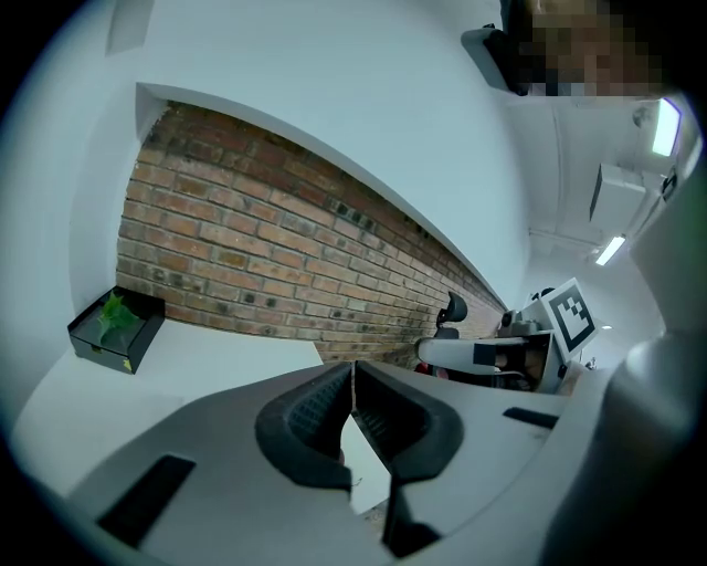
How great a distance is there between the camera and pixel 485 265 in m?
1.268

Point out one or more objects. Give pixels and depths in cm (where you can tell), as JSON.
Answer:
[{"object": "brick wall", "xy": [276, 254], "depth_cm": 58.2}, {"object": "green plant", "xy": [116, 323]}]

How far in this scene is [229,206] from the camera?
0.449 metres

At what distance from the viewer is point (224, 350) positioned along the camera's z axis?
1.501 ft

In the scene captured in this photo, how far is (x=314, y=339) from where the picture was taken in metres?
0.772

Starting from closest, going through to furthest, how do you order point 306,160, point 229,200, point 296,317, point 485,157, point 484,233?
1. point 229,200
2. point 306,160
3. point 296,317
4. point 485,157
5. point 484,233

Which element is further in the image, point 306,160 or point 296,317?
point 296,317

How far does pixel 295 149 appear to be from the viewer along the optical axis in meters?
0.498

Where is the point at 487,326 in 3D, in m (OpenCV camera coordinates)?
(2.670, 0.933, 2.797)

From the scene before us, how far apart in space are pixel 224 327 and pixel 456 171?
4.273ft

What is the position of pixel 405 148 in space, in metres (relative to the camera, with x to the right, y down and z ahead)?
(0.194, -0.507, 0.529)

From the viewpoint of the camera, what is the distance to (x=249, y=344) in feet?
1.800

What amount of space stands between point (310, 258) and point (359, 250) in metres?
0.233

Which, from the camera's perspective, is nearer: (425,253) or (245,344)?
(245,344)

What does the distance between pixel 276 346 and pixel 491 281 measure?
80.28 inches

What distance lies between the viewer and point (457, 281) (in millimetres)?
1431

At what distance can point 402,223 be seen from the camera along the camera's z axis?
2.831ft

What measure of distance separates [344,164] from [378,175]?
0.402 feet
